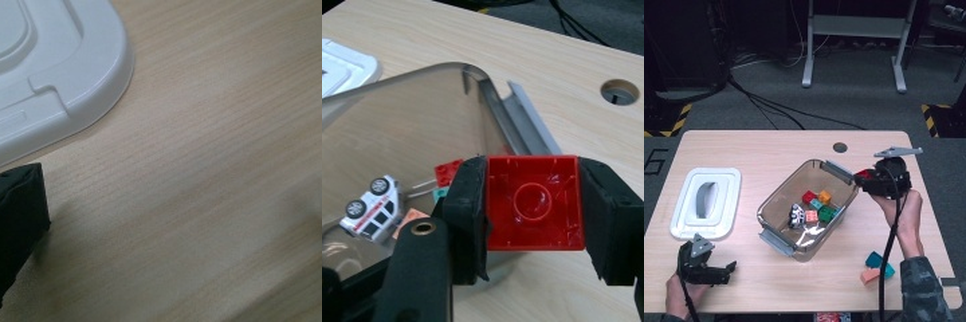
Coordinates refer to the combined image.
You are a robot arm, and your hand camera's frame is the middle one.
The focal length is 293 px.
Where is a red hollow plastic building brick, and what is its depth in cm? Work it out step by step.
Location: (531, 201)
Edges: (535, 156), (535, 250)
Span in the image = 250 − 156 = 94 px
Real span ≈ 3.2 cm
Distance = focal length × real span ÷ span in the image = 293 × 3.2 ÷ 94 = 10.0 cm
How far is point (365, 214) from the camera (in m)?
0.26
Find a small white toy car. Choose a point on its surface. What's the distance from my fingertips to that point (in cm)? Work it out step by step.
Where the fingertips would meet: pixel (529, 177), depth ≈ 11.2 cm
Small white toy car: pixel (370, 207), depth ≈ 26.2 cm
Forward = object depth − fingertip depth = 26.2 − 11.2 = 15.0 cm
Right of the fingertips ≈ -13.1 cm
Down from the fingertips ≈ 3.5 cm
Total distance = √(forward² + right² + down²) = √(15.0² + (-13.1)² + 3.5²) = 20.2 cm
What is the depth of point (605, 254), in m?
0.08
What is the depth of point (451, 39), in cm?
47.0
